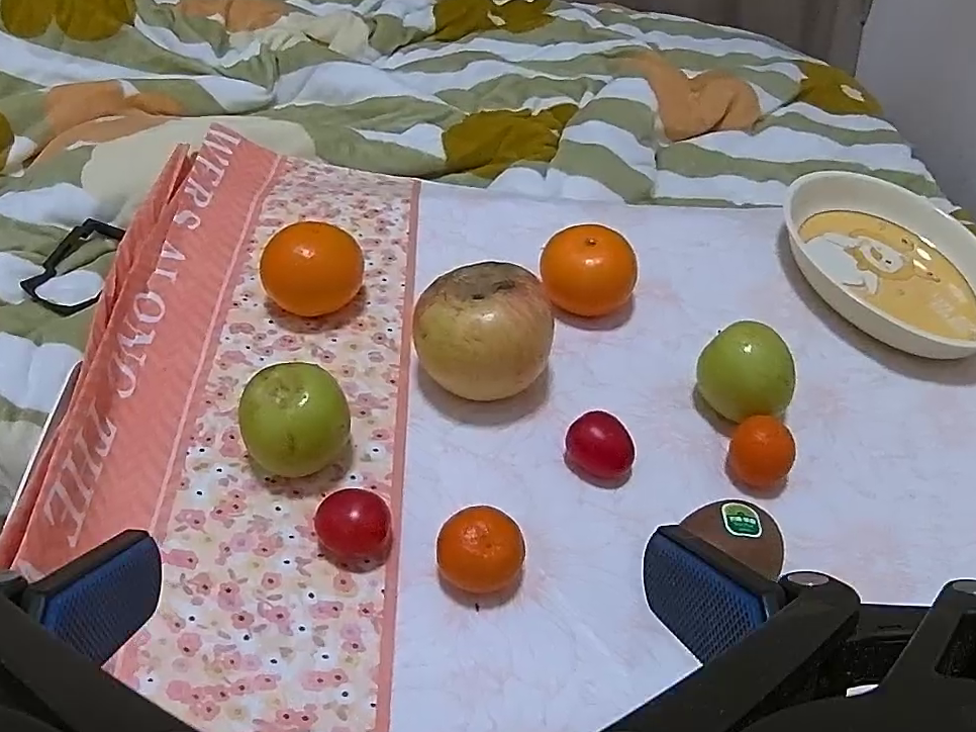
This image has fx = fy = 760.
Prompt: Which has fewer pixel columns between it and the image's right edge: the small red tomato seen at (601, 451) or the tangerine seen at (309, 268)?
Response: the small red tomato

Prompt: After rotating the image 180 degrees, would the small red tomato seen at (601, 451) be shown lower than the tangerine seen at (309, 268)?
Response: no

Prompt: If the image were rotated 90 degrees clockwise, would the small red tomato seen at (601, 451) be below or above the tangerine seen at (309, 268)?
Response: below

